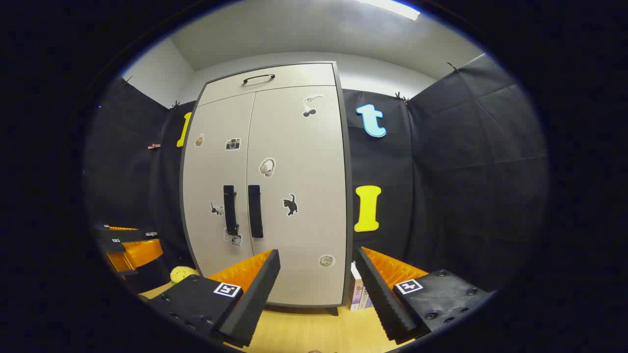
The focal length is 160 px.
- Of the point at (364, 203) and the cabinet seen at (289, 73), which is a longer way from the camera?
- The point at (364, 203)
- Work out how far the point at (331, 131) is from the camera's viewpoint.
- 38.0 centimeters
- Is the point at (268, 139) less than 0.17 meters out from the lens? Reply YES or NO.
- NO
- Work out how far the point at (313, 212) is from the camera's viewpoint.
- 37.0 centimeters
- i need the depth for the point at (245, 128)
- 38.8 centimeters
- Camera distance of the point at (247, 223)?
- 37.3 centimeters
